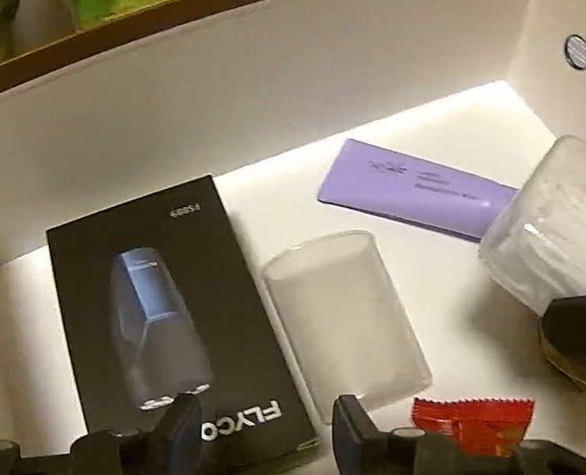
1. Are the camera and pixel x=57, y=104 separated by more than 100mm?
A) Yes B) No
A
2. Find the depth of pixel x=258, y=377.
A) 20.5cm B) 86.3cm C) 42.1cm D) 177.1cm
A
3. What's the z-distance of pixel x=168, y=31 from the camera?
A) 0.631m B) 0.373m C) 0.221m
C
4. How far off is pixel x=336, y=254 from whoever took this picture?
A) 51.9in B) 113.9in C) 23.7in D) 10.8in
D
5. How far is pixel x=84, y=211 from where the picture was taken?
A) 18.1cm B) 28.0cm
B
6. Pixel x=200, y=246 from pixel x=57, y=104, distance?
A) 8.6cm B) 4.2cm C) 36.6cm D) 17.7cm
A
